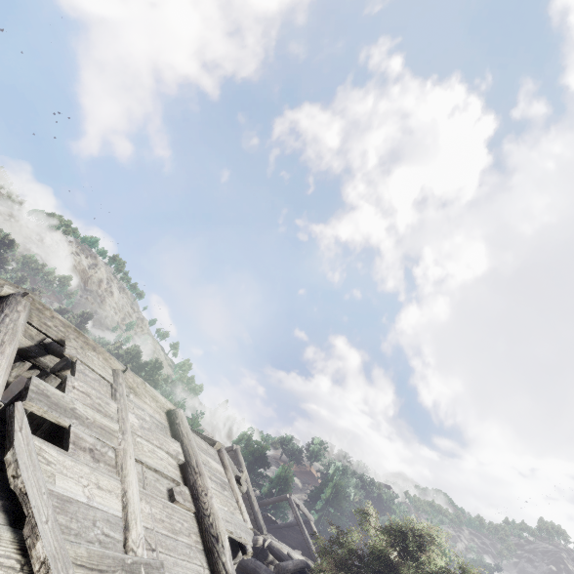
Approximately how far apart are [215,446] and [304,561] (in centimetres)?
976

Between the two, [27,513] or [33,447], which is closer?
[27,513]

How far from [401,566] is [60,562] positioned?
551 inches

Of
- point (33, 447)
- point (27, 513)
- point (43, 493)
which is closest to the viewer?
point (27, 513)

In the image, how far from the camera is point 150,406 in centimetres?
795

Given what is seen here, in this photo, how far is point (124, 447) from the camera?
18.5ft

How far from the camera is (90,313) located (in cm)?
6276

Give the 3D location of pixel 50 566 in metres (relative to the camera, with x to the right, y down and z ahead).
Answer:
(-2.24, 2.64, 3.04)

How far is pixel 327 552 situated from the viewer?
1503 centimetres

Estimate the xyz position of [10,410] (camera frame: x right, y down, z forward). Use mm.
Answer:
(-3354, 1497, 3879)

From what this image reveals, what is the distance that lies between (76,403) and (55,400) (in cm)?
44

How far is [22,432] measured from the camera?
12.4ft

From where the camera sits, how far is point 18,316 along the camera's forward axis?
5558mm

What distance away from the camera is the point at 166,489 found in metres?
6.09

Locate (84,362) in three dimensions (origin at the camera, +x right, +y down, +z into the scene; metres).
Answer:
(-4.14, 1.55, 6.50)

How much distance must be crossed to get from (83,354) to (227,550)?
4.76 m

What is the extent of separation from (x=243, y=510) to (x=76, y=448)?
559 centimetres

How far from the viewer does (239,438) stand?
63.2 meters

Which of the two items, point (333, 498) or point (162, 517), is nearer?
point (162, 517)

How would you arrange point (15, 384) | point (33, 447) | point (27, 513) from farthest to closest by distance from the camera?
point (15, 384), point (33, 447), point (27, 513)

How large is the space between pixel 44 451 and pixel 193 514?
133 inches

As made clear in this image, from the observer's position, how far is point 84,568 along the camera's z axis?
11.3 ft
